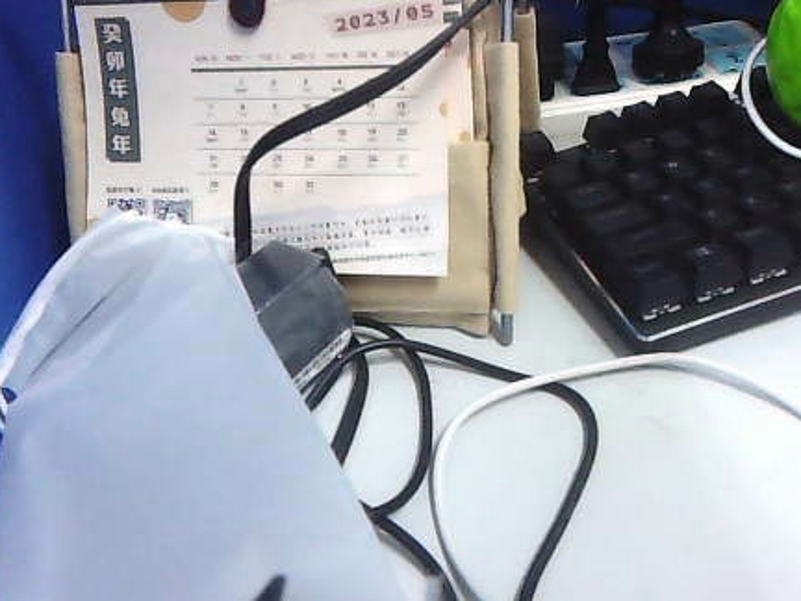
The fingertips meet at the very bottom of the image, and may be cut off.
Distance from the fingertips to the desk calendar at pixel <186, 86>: 295 millimetres.
